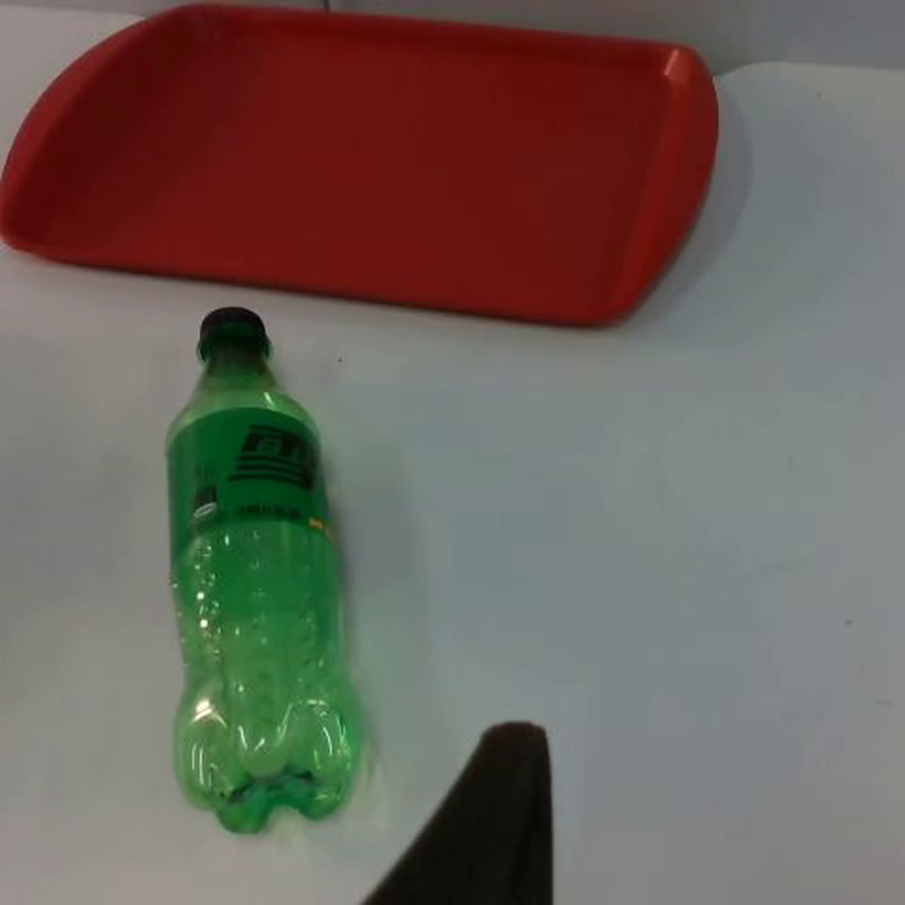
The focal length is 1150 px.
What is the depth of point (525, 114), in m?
0.692
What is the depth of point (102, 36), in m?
0.758
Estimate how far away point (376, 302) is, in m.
0.590
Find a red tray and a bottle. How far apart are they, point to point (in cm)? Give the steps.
Red tray: pixel (404, 161), depth ~ 66.3 cm
Bottle: pixel (270, 711), depth ~ 39.0 cm
Gap across the image ~ 26.3 cm
Depth gap = 66.3 - 39.0 = 27.3 cm
Total distance = sqrt(gap across the image**2 + depth gap**2) = sqrt(26.3**2 + 27.3**2) = 37.9 cm
